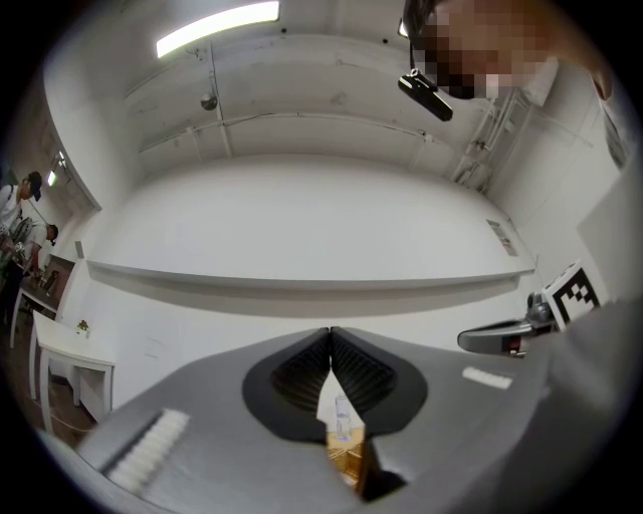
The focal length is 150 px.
In this image, the depth of pixel (x=266, y=330) is roughly 0.71 m.
The image puts pixel (x=390, y=173) at a depth of 1.51 m.
In this image, the depth of pixel (x=414, y=159) is roughly 1.52 m.
